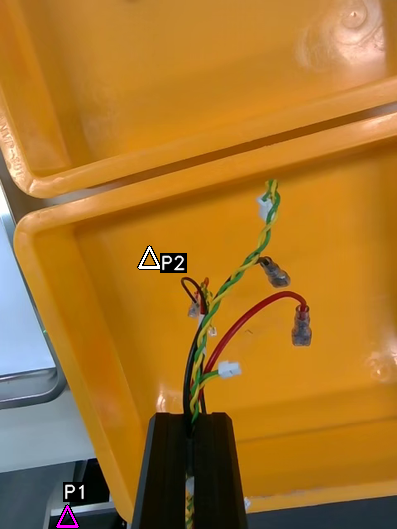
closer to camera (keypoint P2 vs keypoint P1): keypoint P2
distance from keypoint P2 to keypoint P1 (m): 0.61
